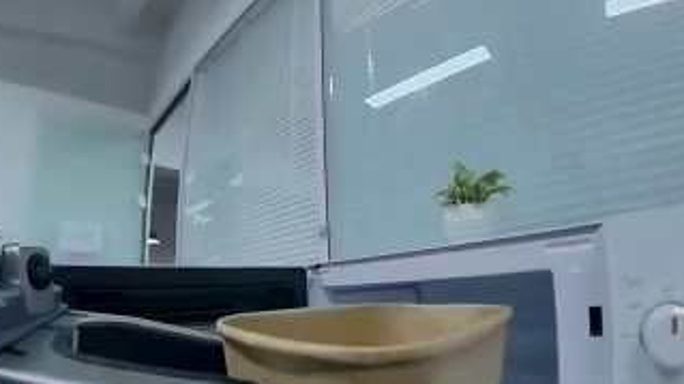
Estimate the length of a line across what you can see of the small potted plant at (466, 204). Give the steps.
Actual size ≈ 6.0 cm
Edge pixels: (441, 193), (492, 215)
Size in pixels = √((492 - 441)² + (215 - 193)²) = 56 px
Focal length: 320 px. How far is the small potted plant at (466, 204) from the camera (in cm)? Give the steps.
Distance from the camera = focal length × actual size / size in pixels = 320 × 6.0 / 56 = 34.3 cm
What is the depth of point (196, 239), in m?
1.447
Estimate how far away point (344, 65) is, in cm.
87.4
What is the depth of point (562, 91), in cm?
49.2
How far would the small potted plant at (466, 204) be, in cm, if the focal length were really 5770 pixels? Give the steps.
Distance from the camera = focal length × actual size / size in pixels = 5770 × 6.0 / 56 = 618.2 cm
